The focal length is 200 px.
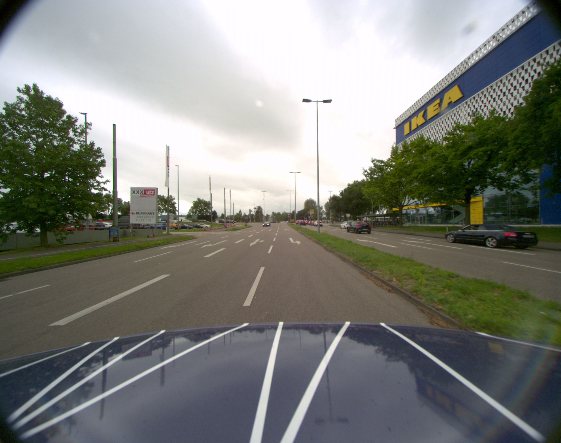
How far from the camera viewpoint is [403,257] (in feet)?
27.5

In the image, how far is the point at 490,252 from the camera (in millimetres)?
10377

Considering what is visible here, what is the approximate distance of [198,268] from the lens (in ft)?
24.4

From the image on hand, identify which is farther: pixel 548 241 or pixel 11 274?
pixel 548 241

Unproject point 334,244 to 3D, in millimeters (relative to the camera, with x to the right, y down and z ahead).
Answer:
(3058, 1185, 11312)

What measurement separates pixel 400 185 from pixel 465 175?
13163 mm

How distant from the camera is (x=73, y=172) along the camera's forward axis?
12365 mm

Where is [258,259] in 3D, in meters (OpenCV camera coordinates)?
(-1.01, 1.59, 8.82)

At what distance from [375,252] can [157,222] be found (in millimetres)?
23650

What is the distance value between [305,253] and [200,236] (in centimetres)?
1884

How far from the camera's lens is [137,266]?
27.6 feet

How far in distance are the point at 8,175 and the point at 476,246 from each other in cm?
3054

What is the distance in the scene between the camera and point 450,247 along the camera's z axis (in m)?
12.2

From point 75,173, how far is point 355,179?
248 feet

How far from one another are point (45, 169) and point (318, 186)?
1815 centimetres

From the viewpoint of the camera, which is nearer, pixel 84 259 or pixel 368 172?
pixel 84 259

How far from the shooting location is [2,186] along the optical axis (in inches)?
432

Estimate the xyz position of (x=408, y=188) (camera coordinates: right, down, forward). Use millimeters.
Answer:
(18269, -5074, 28440)

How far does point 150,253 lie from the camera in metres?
11.8

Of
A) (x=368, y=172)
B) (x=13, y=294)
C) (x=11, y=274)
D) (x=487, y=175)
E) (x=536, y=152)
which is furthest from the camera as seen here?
(x=368, y=172)

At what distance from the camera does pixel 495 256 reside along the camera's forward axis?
9.25 m

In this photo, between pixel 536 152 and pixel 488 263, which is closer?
pixel 488 263

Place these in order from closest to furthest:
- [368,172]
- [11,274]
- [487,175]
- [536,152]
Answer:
[11,274] < [536,152] < [487,175] < [368,172]
